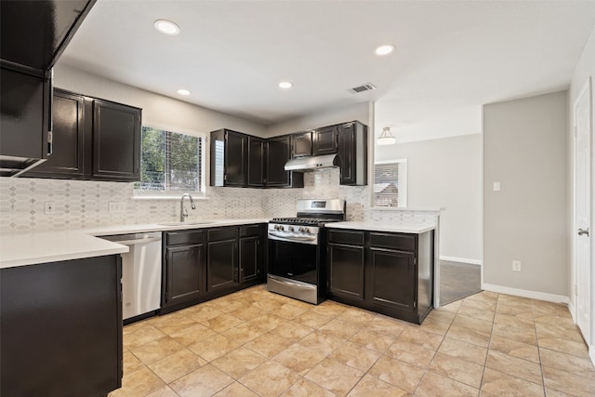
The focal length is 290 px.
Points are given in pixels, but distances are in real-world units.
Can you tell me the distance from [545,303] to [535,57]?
2.75 m

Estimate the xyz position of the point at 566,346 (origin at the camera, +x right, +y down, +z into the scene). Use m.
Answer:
(2.23, 1.23, 2.38)

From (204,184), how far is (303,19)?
2.63 meters

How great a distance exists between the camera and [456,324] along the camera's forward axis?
2.80 meters

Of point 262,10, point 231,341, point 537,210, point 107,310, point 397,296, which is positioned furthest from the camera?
point 537,210

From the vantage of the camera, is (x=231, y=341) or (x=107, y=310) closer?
(x=107, y=310)

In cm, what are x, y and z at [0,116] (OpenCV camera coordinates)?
(-143, -39, 139)

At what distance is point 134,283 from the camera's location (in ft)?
8.98

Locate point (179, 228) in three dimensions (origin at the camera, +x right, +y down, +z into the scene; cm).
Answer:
(-126, 32, 307)

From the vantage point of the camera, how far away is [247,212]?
467 centimetres

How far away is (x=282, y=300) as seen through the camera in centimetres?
346

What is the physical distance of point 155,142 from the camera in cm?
361

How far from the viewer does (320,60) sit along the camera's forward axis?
9.09 feet

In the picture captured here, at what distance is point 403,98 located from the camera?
3777mm

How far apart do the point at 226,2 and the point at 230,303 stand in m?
2.91

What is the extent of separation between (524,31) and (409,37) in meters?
0.87

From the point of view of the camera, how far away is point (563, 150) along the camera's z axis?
3.39 metres

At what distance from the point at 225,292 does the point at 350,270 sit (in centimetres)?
159

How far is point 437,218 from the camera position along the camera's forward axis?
10.9 ft

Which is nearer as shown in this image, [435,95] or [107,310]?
[107,310]

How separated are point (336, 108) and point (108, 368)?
12.3 ft

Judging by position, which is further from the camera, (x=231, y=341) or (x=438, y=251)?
(x=438, y=251)

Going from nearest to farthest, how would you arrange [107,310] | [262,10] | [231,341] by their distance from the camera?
[107,310] → [262,10] → [231,341]
